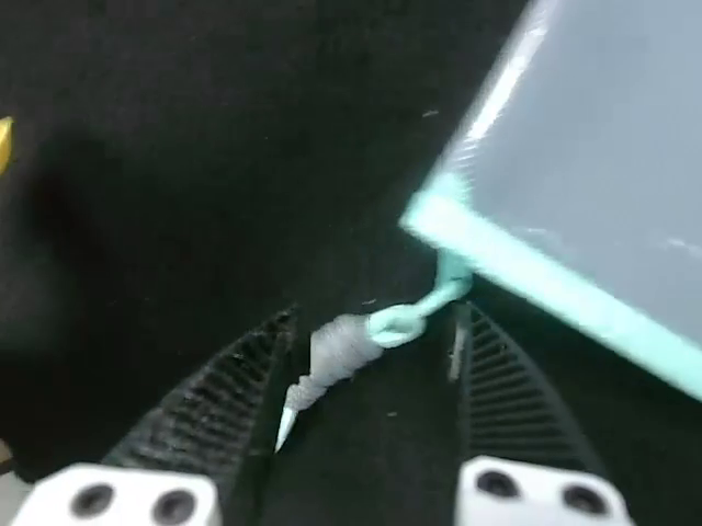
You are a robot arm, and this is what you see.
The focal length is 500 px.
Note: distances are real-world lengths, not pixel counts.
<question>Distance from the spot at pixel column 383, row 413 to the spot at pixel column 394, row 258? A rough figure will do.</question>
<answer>Roughly 5 centimeters.</answer>
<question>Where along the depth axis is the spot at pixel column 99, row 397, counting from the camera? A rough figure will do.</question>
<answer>The spot at pixel column 99, row 397 sits about 18 centimeters away.</answer>
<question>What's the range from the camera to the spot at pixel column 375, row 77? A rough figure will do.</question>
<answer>The camera is 16 centimeters from the spot at pixel column 375, row 77.</answer>
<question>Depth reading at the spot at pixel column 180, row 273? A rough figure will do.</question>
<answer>Depth: 17 centimeters.</answer>
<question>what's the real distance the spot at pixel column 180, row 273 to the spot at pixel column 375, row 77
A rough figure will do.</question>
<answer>Best guess: 9 centimeters.</answer>
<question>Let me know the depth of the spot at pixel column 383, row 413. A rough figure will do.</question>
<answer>Looks like 16 centimeters.</answer>
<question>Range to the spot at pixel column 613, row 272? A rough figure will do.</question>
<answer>14 centimeters, roughly.</answer>
